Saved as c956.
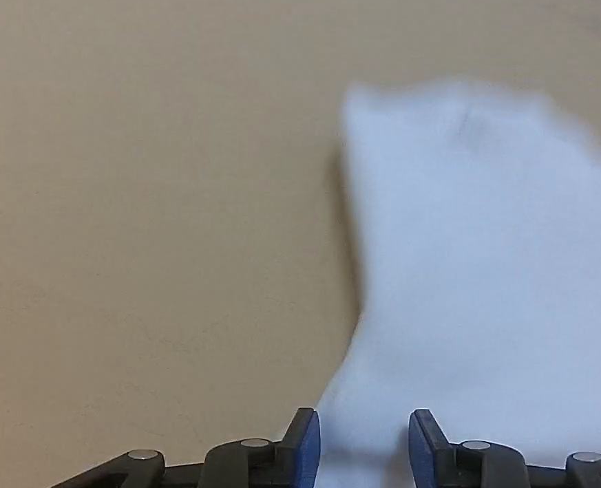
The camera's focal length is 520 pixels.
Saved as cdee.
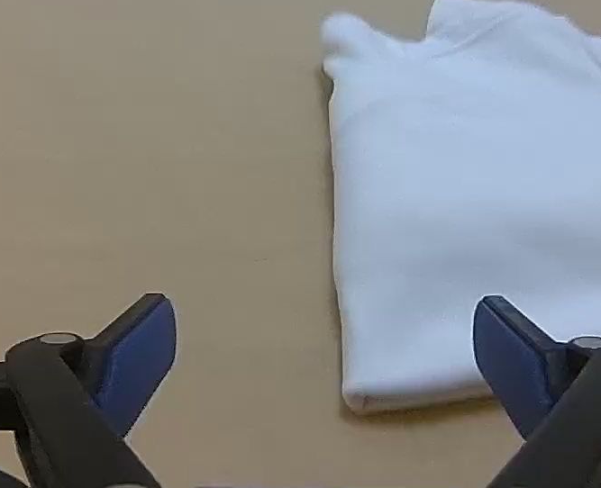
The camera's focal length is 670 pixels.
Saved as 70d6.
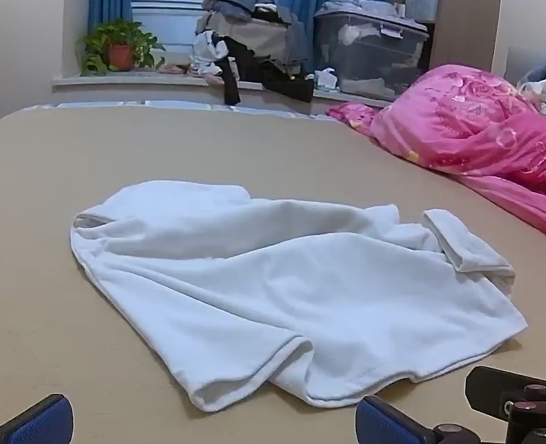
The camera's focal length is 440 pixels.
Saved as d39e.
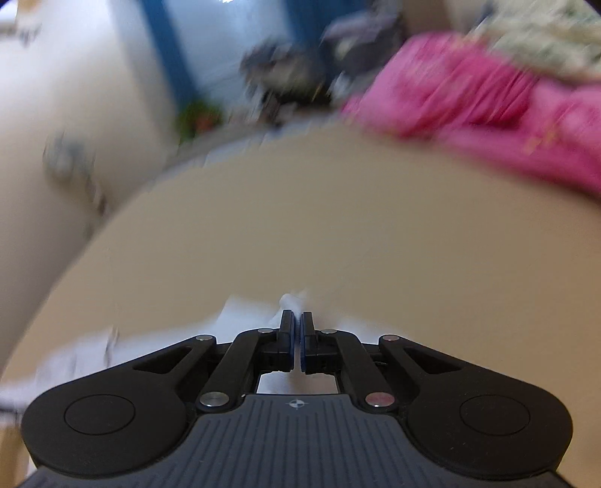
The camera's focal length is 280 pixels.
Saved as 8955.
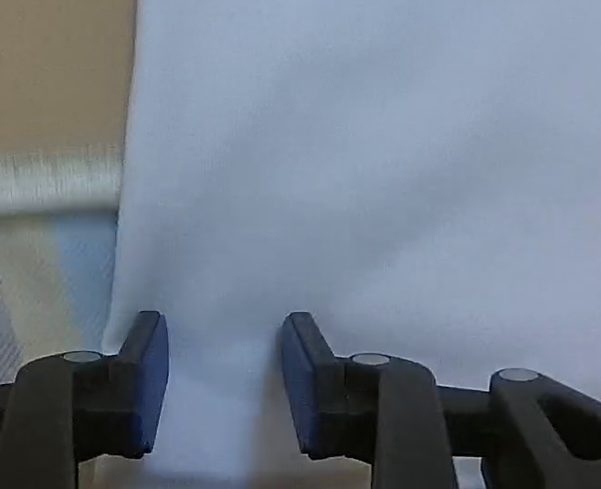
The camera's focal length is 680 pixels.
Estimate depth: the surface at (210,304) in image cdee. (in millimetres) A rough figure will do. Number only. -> 337
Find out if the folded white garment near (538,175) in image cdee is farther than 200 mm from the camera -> yep
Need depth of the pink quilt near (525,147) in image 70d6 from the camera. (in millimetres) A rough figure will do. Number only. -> 1031
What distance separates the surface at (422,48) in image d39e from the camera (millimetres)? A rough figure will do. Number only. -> 741
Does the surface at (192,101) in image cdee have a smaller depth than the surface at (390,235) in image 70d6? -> yep
